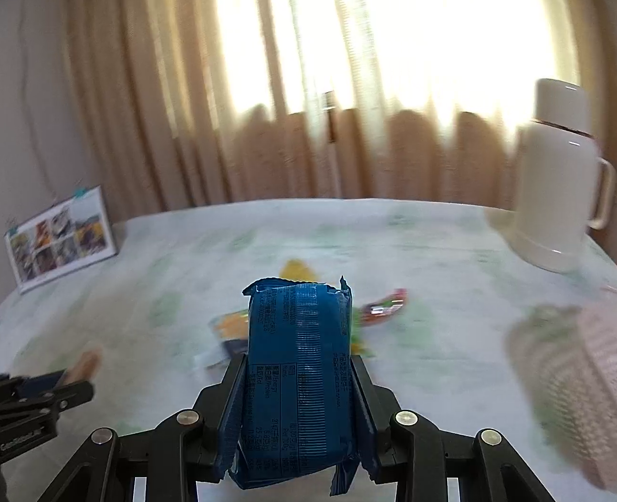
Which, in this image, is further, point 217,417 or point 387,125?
point 387,125

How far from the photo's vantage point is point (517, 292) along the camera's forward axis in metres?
0.27

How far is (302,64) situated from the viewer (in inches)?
28.10

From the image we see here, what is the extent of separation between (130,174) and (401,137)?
1018 mm

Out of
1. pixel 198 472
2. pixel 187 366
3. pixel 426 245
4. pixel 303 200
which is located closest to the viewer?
pixel 198 472

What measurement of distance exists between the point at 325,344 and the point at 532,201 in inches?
13.90

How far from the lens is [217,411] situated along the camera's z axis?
0.240ft

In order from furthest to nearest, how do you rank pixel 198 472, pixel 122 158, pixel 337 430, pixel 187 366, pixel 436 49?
pixel 122 158 > pixel 436 49 > pixel 187 366 > pixel 337 430 > pixel 198 472

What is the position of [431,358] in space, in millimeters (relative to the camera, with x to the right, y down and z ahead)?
(101, 84, 213)

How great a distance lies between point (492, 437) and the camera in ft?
0.19

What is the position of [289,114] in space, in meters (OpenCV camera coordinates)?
(-0.052, -0.403, 0.799)

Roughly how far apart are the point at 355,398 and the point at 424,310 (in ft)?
0.65

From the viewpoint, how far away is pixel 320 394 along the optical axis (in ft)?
0.31

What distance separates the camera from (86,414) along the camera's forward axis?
0.18 m

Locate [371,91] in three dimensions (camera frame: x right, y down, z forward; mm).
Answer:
(168, -421, 682)

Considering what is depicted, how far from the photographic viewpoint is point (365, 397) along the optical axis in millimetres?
84

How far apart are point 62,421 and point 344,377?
0.914ft

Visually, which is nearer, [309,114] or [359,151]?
[309,114]

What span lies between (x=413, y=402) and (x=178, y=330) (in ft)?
0.77

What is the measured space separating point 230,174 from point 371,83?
51.1cm

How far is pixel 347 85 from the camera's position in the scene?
0.76 meters

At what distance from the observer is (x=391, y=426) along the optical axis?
7.0 centimetres

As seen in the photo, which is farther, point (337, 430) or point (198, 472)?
point (337, 430)
